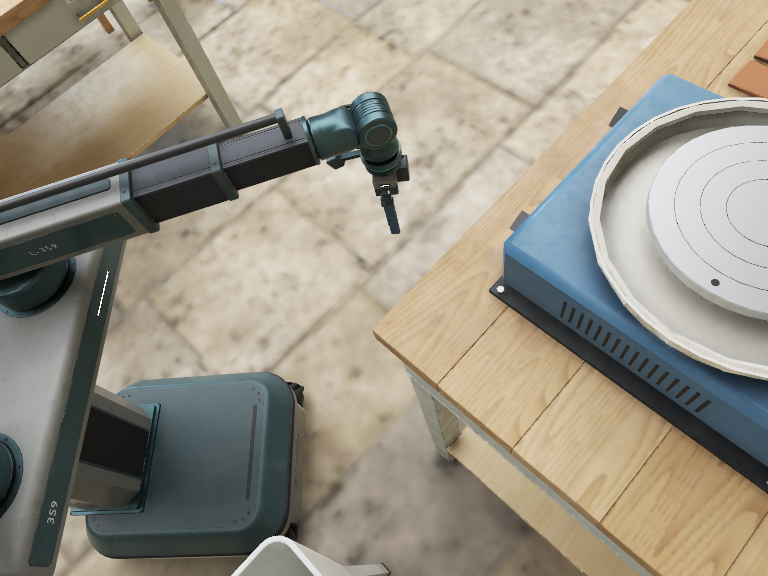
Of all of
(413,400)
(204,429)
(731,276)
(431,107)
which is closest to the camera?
(731,276)

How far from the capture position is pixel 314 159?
86.3 cm

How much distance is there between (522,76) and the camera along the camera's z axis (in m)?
2.27

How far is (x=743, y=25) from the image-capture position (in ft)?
3.51

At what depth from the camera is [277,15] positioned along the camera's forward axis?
105.42 inches

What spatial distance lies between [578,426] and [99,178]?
2.522 feet

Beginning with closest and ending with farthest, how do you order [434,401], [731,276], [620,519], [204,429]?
[731,276], [620,519], [434,401], [204,429]

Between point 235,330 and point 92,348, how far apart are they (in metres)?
0.99

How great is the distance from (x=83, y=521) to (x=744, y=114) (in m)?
1.96

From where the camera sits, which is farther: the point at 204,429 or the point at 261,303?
the point at 261,303

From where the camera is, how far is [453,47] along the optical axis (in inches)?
94.58

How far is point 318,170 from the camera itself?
7.265ft

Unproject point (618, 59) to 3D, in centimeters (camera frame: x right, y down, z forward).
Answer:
(92.1, -89.7, 223.2)

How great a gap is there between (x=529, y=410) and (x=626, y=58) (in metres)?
1.93

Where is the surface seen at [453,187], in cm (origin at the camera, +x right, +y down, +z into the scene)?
(25.4, -36.8, 207.9)

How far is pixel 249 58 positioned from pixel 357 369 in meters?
1.59

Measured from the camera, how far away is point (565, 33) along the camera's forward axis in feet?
7.67

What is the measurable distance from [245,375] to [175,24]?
118.0 centimetres

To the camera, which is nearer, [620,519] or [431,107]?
[620,519]

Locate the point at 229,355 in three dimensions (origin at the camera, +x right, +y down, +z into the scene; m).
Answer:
(-0.520, 0.227, 1.913)

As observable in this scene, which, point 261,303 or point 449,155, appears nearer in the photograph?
point 261,303

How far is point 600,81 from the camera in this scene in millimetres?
2196

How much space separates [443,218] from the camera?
202.6cm
